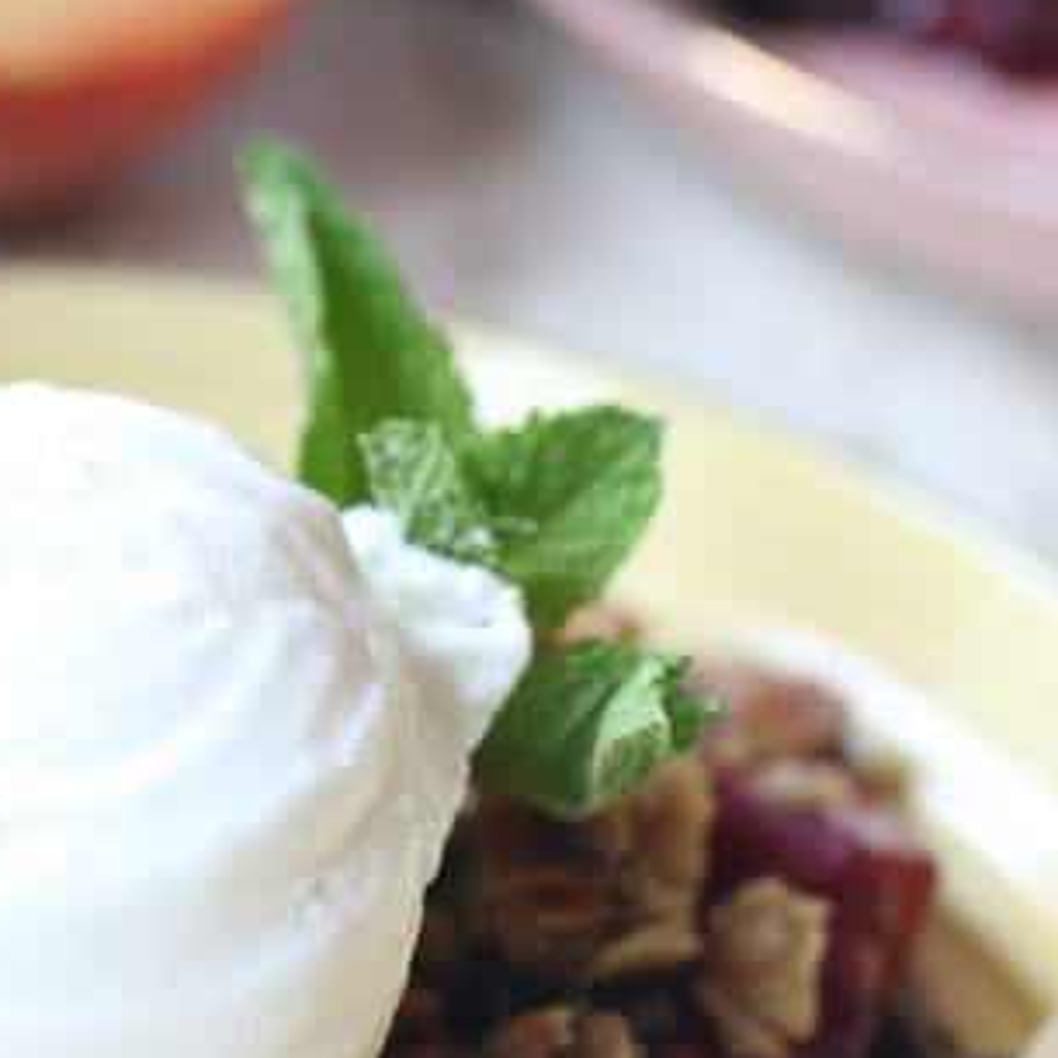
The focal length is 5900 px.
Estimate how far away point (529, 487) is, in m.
0.396
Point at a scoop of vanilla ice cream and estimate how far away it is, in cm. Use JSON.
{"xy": [71, 803], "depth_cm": 36.0}
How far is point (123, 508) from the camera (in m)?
0.369
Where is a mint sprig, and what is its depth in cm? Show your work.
Position in the image: (480, 483)
Opposite edges: (254, 143), (657, 761)
Size in pixels = sqrt((657 - 254)**2 + (761 - 143)**2) = 738 px
True size ~ 4.9 cm
Depth = focal length * true size / size in pixels = 5900 * 4.9 / 738 = 39.2 cm
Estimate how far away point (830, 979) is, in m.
0.394
